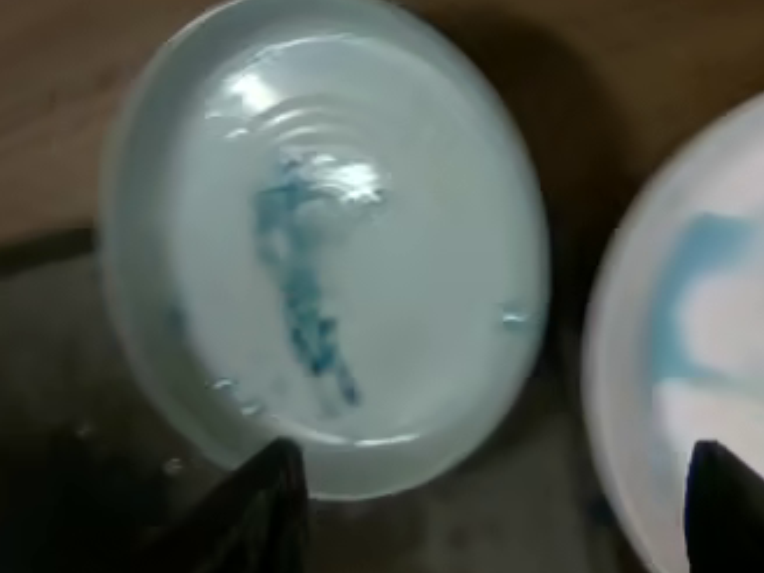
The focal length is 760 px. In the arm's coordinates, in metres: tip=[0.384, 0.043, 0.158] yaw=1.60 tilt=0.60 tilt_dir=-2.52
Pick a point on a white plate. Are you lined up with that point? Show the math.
White plate: pixel (324, 222)
Where the gripper would land if lowered straight down: (675, 332)
Offset right in the picture: about -0.132 m
Offset up in the picture: about 0.037 m
Picture right, in the arm's axes = (cos(yaw), sin(yaw)) = (cos(1.60), sin(1.60)) = (-0.029, 1.000)
Picture up, in the arm's axes = (-sin(yaw), cos(yaw)) = (-1.000, -0.029)
Move = offset right * picture right + offset up * picture up = -0.132 * (-0.029, 1.000) + 0.037 * (-1.000, -0.029) = (-0.033, -0.133) m
Goal = tip + move = (0.384, 0.043) + (-0.033, -0.133) = (0.351, -0.090) m
Distance to move = sqrt((-0.033)^2 + (-0.133)^2) = 0.137 m
Lined up (within 0.02 m)? 0.137 >= 0.02, so no
